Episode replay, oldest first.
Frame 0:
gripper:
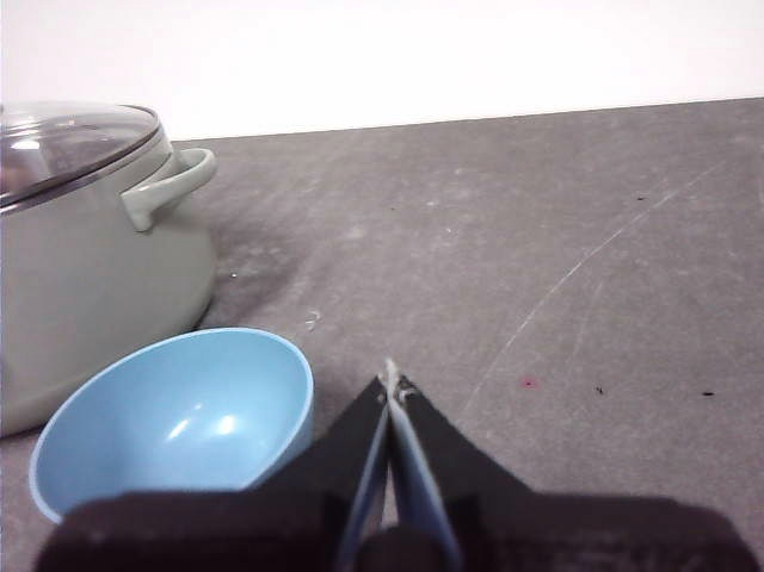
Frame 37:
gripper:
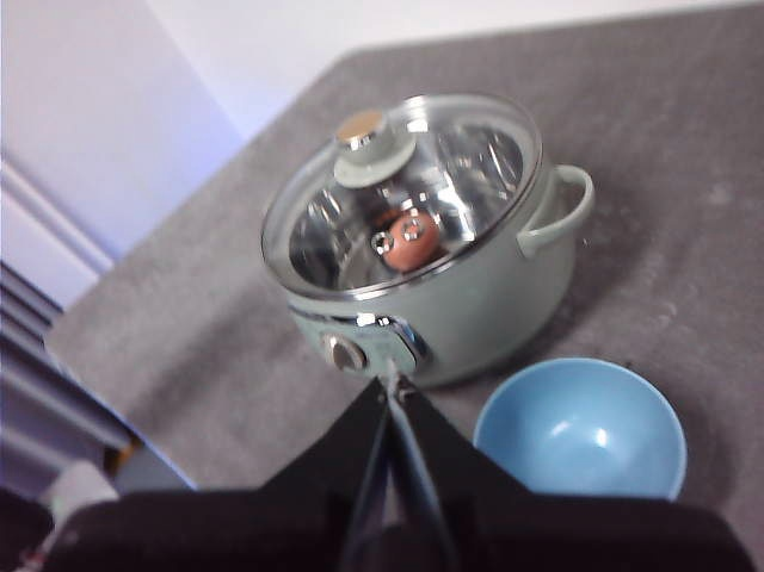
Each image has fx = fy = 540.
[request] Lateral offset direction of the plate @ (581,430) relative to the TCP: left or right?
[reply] Right
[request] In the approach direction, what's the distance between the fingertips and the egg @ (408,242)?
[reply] 33.0 centimetres
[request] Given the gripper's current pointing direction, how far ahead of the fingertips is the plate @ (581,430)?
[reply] 18.6 centimetres
